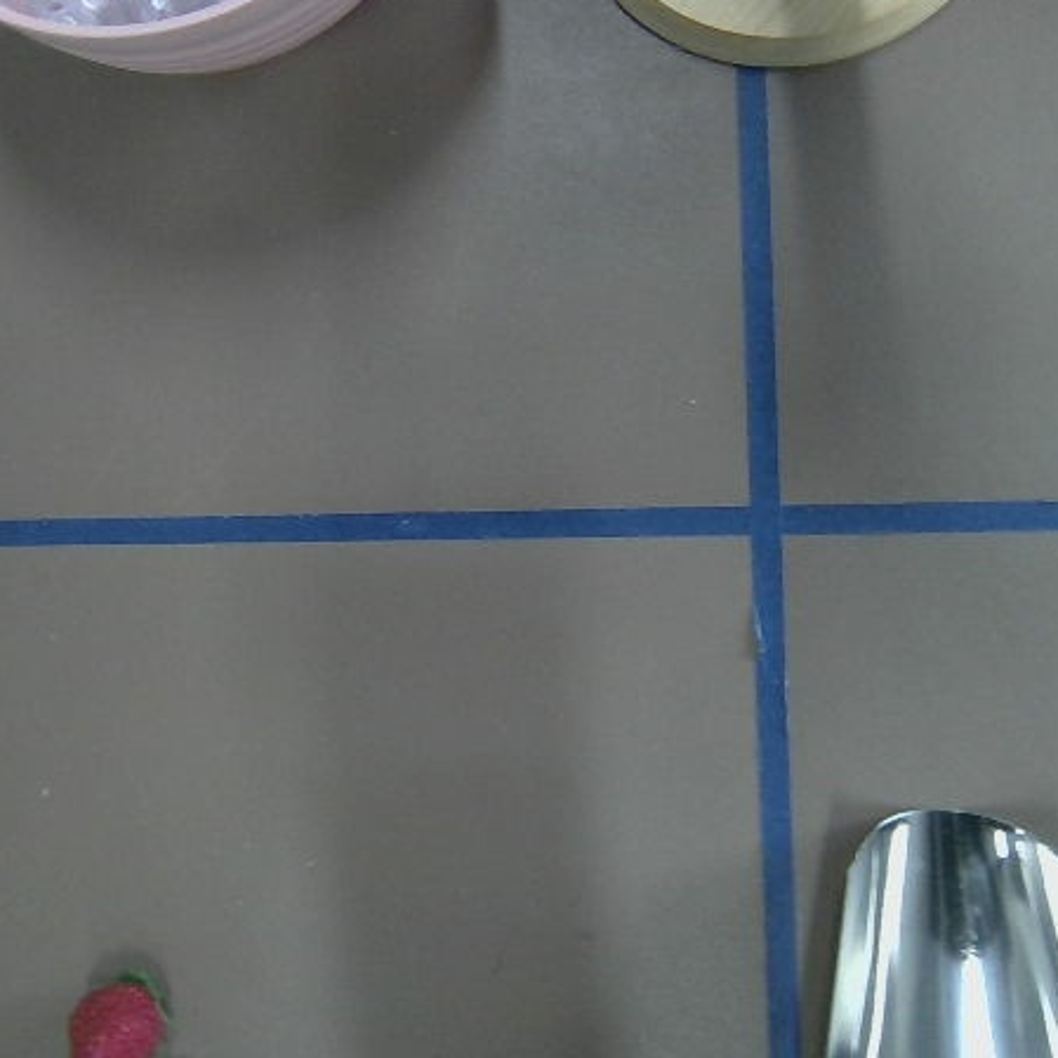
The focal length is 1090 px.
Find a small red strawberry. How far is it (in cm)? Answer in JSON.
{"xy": [118, 1021], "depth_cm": 36.5}
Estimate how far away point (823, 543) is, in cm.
36.4
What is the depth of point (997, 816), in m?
0.35
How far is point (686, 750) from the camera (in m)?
0.36
